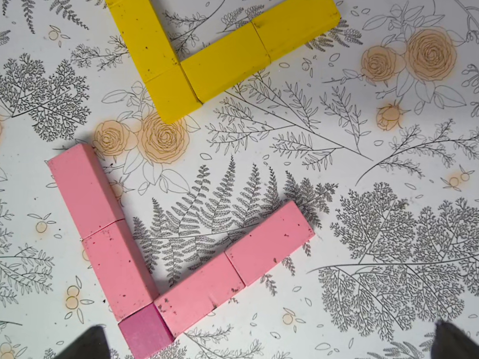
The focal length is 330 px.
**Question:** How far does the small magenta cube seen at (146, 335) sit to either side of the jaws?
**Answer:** 8.8 cm to the left

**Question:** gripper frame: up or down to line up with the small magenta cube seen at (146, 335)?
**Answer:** down

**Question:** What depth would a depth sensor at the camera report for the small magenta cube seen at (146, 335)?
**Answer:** 23.4 cm

